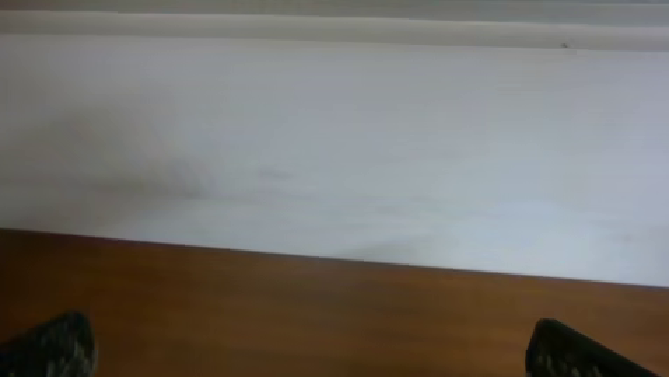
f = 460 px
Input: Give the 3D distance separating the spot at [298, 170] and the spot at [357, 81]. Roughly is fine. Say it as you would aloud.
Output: Fifteen centimetres.
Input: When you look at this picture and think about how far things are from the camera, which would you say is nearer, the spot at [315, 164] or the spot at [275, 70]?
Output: The spot at [275, 70].
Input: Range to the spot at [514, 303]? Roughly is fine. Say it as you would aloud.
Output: Sixty-four centimetres.
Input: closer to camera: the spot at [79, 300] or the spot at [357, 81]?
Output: The spot at [357, 81].
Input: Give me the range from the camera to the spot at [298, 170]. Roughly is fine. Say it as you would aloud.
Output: Fifty-seven centimetres.
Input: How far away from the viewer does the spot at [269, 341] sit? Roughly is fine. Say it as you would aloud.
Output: Sixty-one centimetres.
